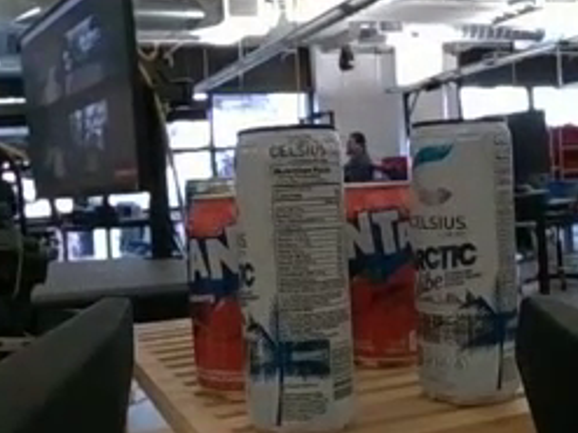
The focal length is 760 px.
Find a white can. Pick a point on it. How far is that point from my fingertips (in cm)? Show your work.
Where the fingertips would meet: at (335, 323), depth ≈ 10.9 cm
White can: at (286, 167), depth ≈ 37.3 cm
Forward = object depth - fingertip depth = 37.3 - 10.9 = 26.4 cm
Right of the fingertips ≈ 0.2 cm
Down from the fingertips ≈ -3.2 cm
Distance = sqrt(forward^2 + right^2 + down^2) = sqrt(26.4^2 + 0.2^2 + (-3.2)^2) = 26.6 cm
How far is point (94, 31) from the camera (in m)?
1.239
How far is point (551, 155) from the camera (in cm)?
485.6
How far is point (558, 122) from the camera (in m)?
5.177
